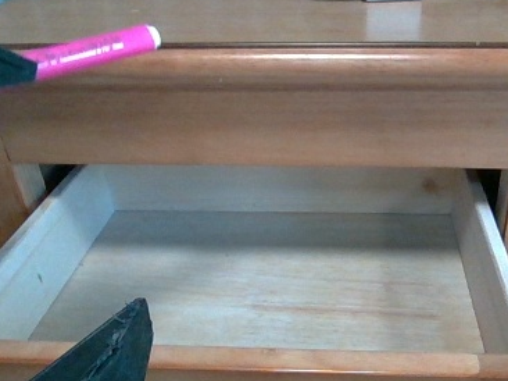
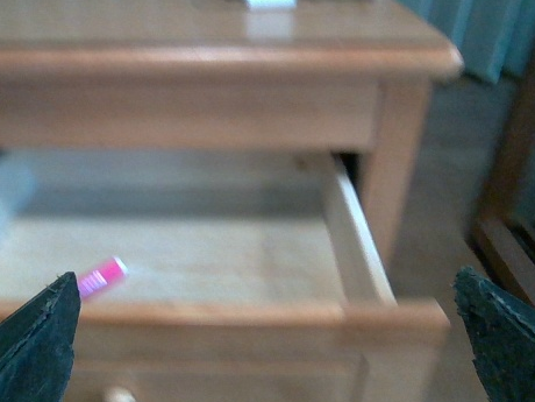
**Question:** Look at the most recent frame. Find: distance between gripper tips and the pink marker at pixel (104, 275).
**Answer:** 13.8 inches

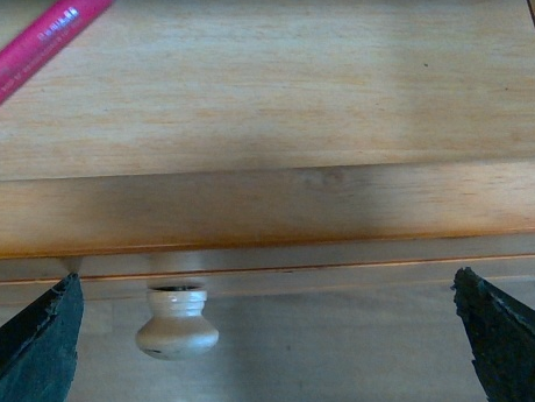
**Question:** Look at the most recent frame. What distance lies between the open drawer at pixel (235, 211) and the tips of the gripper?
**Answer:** 0.9 inches

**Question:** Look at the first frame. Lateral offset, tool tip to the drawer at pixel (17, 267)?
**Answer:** left: 8.9 inches

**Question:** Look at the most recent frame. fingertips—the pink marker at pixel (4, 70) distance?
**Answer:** 6.1 inches

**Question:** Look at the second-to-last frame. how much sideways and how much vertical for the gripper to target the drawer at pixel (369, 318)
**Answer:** right: 2.7 inches / down: 4.5 inches

